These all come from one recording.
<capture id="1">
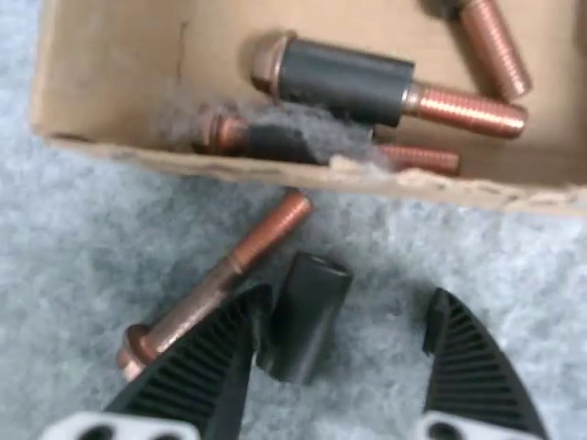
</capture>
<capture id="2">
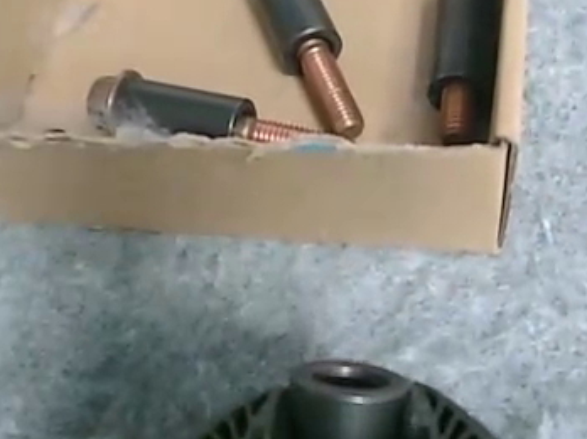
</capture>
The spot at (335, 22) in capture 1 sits 5.0 inches from the camera.
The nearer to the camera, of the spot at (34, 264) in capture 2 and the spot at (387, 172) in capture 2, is the spot at (387, 172) in capture 2.
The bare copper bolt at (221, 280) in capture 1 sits 4.9 inches from the camera.
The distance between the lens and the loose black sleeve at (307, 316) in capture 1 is 4.7 inches.
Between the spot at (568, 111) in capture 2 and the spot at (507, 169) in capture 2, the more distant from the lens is the spot at (568, 111) in capture 2.
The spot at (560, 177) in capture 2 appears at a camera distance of 7.9 inches.
